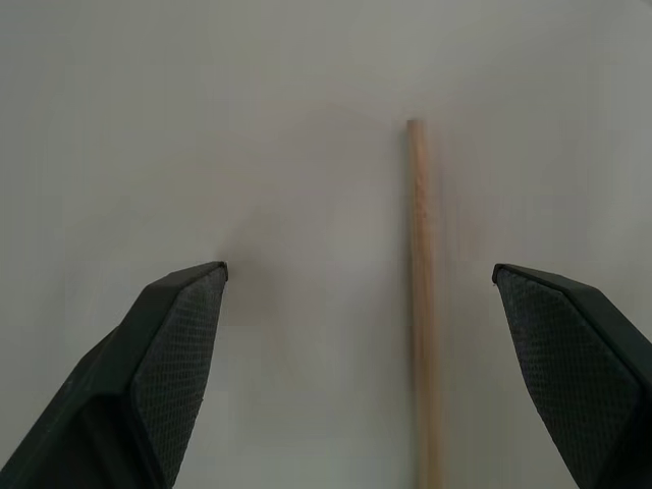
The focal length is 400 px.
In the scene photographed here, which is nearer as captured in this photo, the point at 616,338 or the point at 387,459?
the point at 616,338

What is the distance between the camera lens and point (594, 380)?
0.07m

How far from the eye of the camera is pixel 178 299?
0.238ft

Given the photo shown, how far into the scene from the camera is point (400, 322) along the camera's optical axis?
11.4 centimetres

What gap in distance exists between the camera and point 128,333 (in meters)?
0.06

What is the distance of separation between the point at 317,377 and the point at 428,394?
0.03 metres

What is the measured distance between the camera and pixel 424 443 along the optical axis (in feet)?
0.37

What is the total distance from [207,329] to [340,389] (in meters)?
0.04

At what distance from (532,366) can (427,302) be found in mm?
34

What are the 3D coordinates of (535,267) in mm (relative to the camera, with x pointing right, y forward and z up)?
(59, 115, -6)

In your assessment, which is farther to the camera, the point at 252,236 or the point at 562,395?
the point at 252,236

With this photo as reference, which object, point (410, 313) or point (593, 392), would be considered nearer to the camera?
point (593, 392)

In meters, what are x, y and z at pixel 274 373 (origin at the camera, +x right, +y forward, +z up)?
(-0.014, 0.108, -0.034)

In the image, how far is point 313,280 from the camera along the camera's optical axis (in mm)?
111

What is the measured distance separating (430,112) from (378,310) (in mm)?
58

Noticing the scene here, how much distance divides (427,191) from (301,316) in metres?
0.05

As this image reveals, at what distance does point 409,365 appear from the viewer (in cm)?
11.4

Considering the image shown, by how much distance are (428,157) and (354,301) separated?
4.6 cm

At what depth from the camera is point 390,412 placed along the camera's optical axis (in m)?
0.11

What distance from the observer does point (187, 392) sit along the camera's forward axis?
2.98 inches

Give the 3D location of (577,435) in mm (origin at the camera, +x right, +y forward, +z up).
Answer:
(43, 69, -33)
